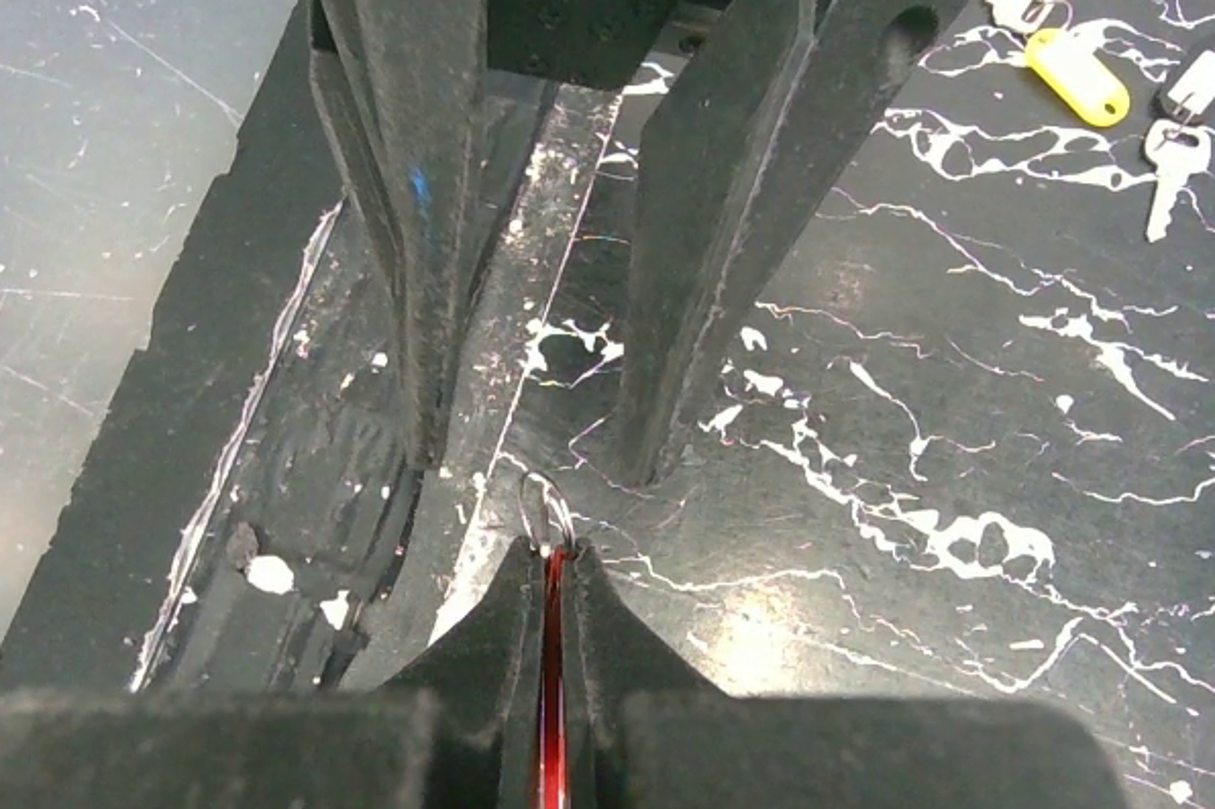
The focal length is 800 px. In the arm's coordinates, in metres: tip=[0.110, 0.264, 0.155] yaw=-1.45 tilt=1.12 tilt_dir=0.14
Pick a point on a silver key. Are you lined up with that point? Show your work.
Silver key: at (1177, 149)
Going straight down, the gripper lands at: (570, 609)
Gap right in the picture ≈ 0.241 m
Gap up in the picture ≈ 0.179 m
Picture right, in the arm's axes = (cos(yaw), sin(yaw)) = (cos(-1.45), sin(-1.45)) = (0.121, -0.993)
Picture up, in the arm's axes = (-sin(yaw), cos(yaw)) = (0.993, 0.121)
Move = gap right * picture right + gap up * picture up = 0.241 * (0.121, -0.993) + 0.179 * (0.993, 0.121) = (0.207, -0.218) m
Goal = tip + move = (0.110, 0.264) + (0.207, -0.218) = (0.317, 0.046) m
Length of the move = sqrt(0.207^2 + (-0.218)^2) = 0.301 m
Lined up (within 0.02 m)? 0.301 >= 0.02, so no
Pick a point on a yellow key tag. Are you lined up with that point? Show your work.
Yellow key tag: at (1059, 58)
Going straight down, the gripper lands at: (570, 609)
Gap right in the picture ≈ 0.199 m
Gap up in the picture ≈ 0.220 m
Picture right, in the arm's axes = (cos(yaw), sin(yaw)) = (cos(-1.45), sin(-1.45)) = (0.121, -0.993)
Picture up, in the arm's axes = (-sin(yaw), cos(yaw)) = (0.993, 0.121)
Move = gap right * picture right + gap up * picture up = 0.199 * (0.121, -0.993) + 0.220 * (0.993, 0.121) = (0.243, -0.171) m
Goal = tip + move = (0.110, 0.264) + (0.243, -0.171) = (0.353, 0.093) m
Length of the move = sqrt(0.243^2 + (-0.171)^2) = 0.297 m
Lined up (within 0.02 m)? 0.297 >= 0.02, so no
